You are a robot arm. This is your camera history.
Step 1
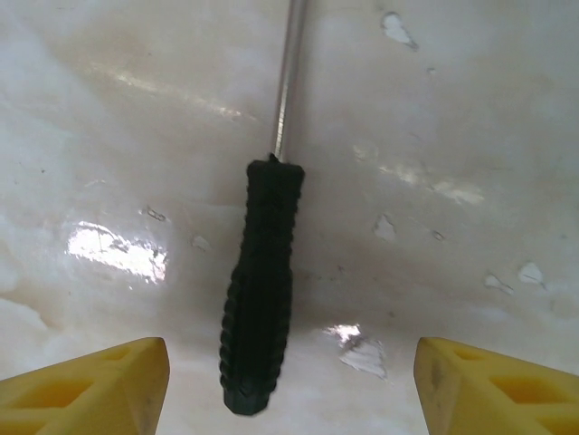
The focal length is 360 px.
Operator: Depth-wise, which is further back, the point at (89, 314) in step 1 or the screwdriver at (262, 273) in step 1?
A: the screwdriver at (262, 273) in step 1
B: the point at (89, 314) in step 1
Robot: B: the point at (89, 314) in step 1
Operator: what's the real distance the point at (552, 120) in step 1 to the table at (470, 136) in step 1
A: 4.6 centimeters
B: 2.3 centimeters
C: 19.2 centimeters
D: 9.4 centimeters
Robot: B: 2.3 centimeters
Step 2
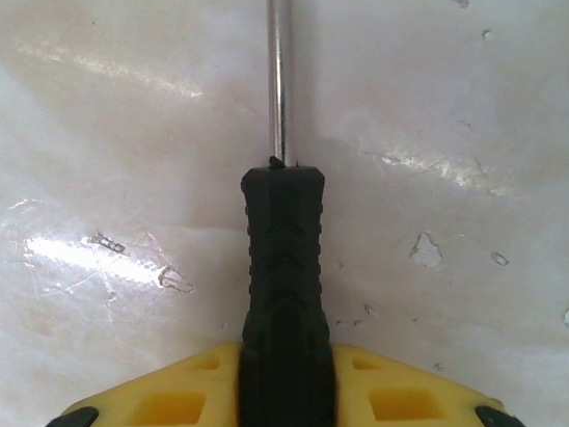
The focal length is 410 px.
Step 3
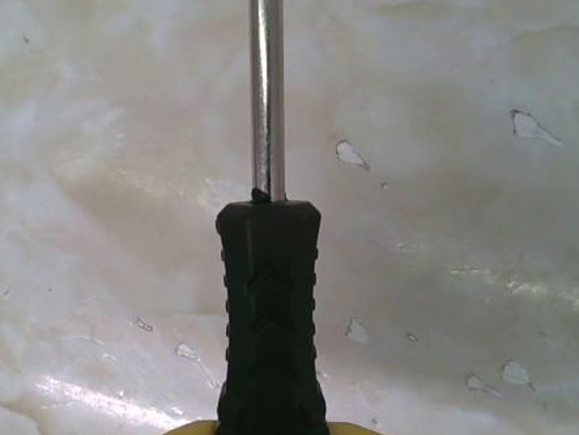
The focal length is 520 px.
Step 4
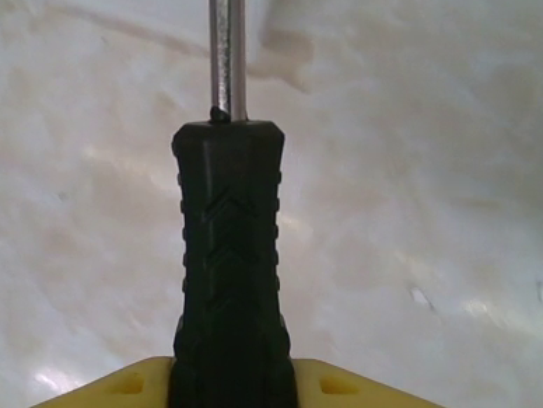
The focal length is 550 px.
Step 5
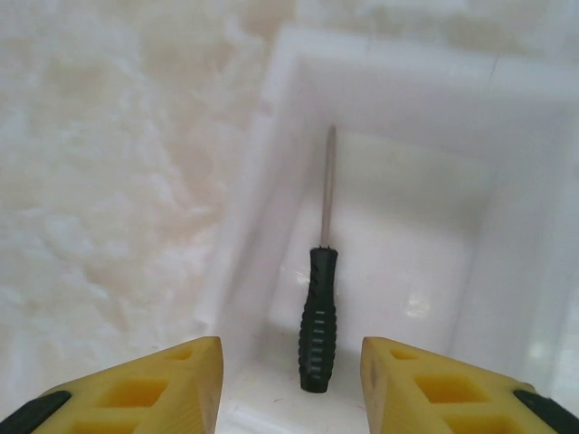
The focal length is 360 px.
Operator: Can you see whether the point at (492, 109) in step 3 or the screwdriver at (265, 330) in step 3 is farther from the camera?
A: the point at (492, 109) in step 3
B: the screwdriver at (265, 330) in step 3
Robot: A: the point at (492, 109) in step 3
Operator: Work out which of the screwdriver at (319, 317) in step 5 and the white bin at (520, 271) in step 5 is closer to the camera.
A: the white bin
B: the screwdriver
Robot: A: the white bin
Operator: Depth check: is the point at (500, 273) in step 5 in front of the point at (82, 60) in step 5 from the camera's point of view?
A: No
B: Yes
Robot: B: Yes
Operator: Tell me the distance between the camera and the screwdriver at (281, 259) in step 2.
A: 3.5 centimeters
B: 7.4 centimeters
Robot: B: 7.4 centimeters
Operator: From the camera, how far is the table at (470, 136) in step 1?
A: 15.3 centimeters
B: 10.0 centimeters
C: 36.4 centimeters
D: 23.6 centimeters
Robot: B: 10.0 centimeters
